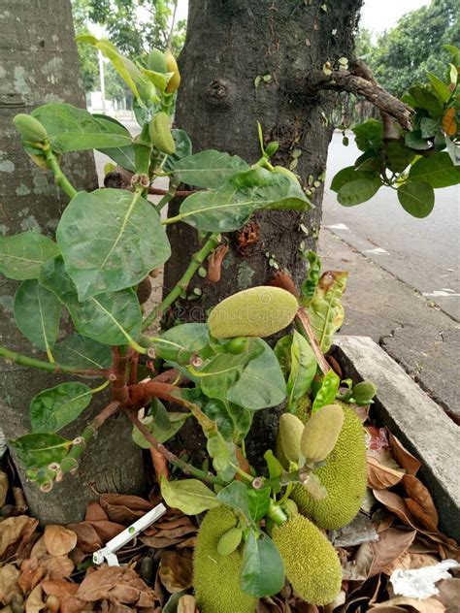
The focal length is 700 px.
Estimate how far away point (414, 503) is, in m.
1.490
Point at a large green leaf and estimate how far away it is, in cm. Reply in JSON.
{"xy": [242, 200], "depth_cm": 96.2}
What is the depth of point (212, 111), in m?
1.304
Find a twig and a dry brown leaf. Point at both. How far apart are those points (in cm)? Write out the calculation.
Twig: at (312, 338), depth ≈ 135.9 cm
Dry brown leaf: at (116, 587), depth ≈ 130.1 cm
Offset across the image ≈ 58.7 cm
Depth offset = 135.9 − 130.1 = 5.8 cm
Straight-line distance = √(offset across the image² + depth offset²) = √(58.7² + 5.8²) = 59.0 cm
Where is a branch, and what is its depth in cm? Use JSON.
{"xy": [364, 91], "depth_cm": 112.6}
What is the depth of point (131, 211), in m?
0.890
